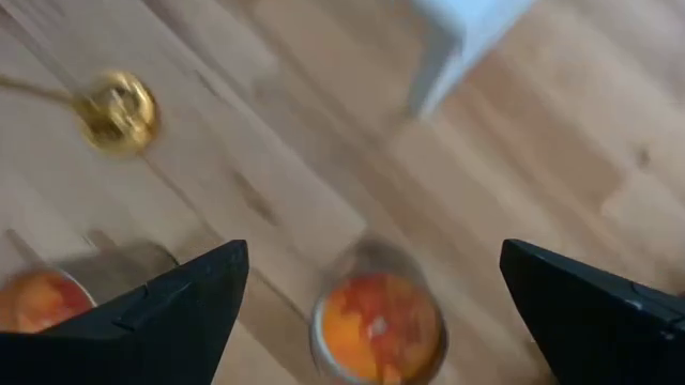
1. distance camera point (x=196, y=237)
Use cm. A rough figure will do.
Estimated at 29 cm.
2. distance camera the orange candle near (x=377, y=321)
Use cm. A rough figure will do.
Estimated at 20 cm.
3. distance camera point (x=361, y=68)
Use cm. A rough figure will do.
Estimated at 27 cm.
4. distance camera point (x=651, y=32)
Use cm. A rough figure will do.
Estimated at 25 cm.
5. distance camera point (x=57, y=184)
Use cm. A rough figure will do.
Estimated at 30 cm.
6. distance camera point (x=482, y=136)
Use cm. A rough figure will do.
Estimated at 26 cm.
